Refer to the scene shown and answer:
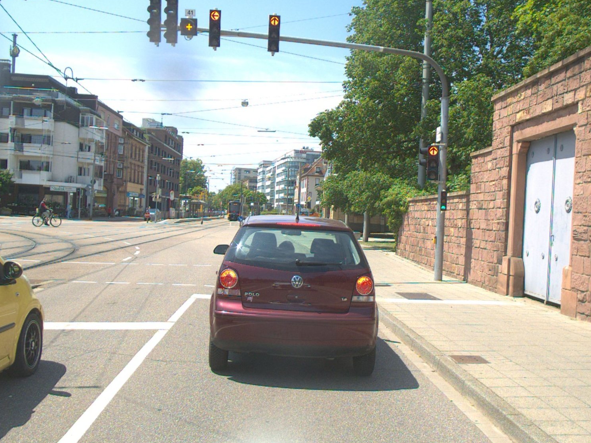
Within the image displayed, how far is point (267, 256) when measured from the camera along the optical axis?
614 cm

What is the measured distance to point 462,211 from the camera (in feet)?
52.6

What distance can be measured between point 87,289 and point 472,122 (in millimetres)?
13649

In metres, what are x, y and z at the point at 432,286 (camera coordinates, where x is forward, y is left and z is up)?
(14.08, -3.02, -1.36)

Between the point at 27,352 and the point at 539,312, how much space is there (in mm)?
7665

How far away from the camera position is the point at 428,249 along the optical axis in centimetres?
1939

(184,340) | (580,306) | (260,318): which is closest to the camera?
(260,318)

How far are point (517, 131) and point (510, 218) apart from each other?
165 cm

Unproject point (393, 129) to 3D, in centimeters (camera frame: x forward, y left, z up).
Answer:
(3141, -482, 429)

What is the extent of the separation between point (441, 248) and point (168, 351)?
9.96m

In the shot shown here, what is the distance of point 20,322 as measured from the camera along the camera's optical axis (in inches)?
213

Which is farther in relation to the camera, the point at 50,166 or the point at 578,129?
the point at 50,166

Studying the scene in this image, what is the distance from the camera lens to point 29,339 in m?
5.67

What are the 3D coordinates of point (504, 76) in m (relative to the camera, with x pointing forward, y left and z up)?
(24.10, -7.89, 5.22)

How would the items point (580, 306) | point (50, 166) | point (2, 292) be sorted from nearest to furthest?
point (2, 292) → point (580, 306) → point (50, 166)

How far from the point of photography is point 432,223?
62.5 ft

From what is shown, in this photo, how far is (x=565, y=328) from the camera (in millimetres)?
8465

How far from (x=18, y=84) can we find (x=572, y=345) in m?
76.1

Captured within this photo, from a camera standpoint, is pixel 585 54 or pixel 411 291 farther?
pixel 411 291

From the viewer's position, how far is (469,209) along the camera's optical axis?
51.2 feet

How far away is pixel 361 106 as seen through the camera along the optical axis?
24942 millimetres

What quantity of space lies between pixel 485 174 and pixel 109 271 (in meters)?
8.95

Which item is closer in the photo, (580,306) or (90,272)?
(580,306)
